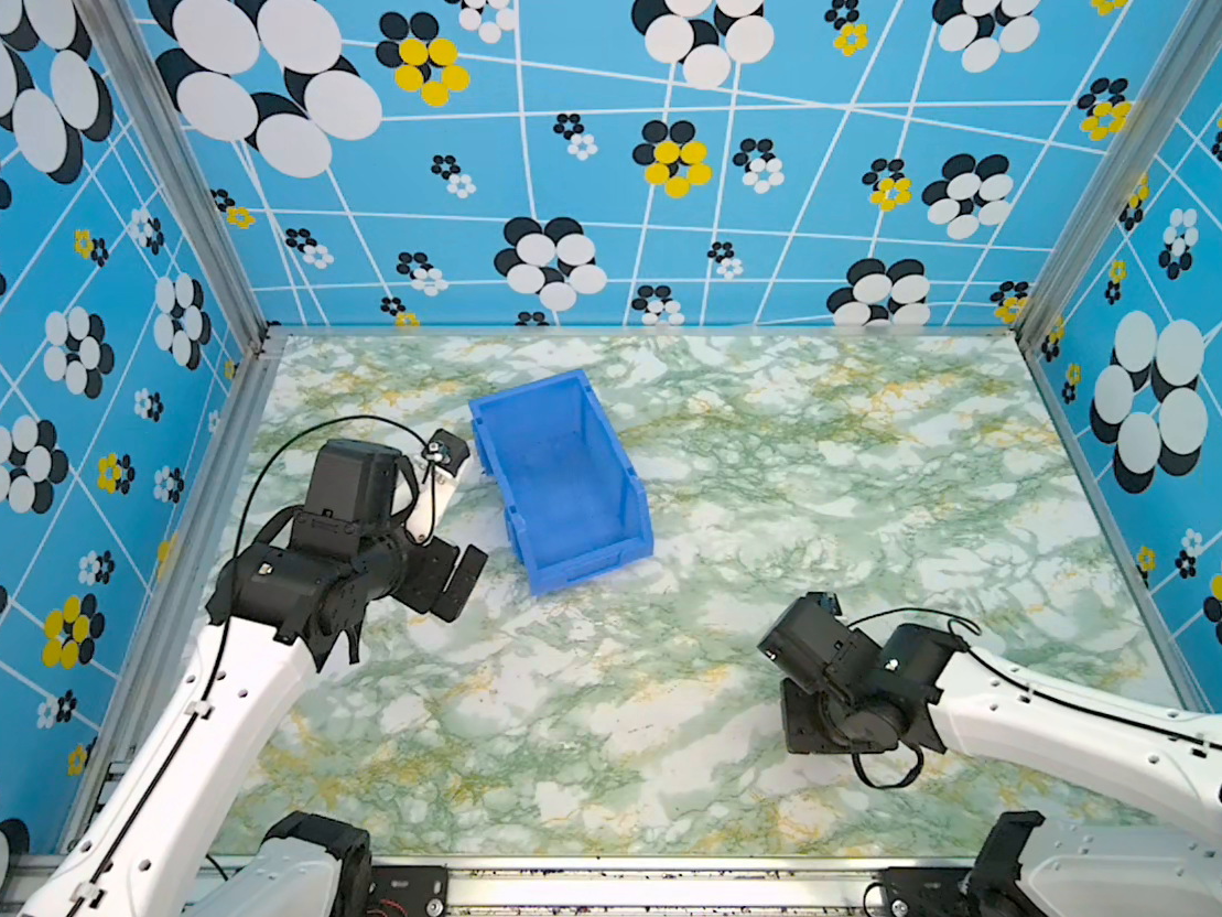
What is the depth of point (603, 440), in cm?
96.8
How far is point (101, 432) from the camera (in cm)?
90.5
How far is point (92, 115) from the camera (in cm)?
88.8
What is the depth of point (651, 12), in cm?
90.7
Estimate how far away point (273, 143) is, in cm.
101.9
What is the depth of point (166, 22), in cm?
90.5
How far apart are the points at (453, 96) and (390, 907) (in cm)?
86.5
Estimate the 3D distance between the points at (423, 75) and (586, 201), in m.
0.261
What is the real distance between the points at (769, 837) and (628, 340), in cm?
68.4
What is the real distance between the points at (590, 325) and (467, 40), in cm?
44.9
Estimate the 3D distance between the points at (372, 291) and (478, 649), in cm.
57.4
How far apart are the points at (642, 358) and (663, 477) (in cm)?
21.5
